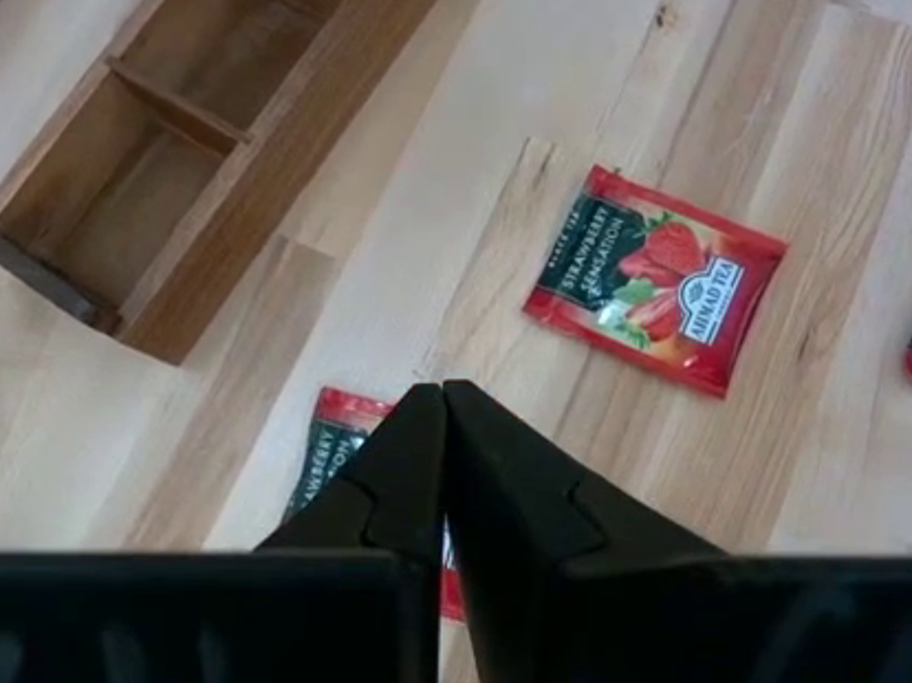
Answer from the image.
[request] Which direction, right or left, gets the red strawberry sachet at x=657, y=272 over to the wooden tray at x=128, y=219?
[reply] Left
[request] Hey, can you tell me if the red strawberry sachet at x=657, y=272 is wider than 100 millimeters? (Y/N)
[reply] N
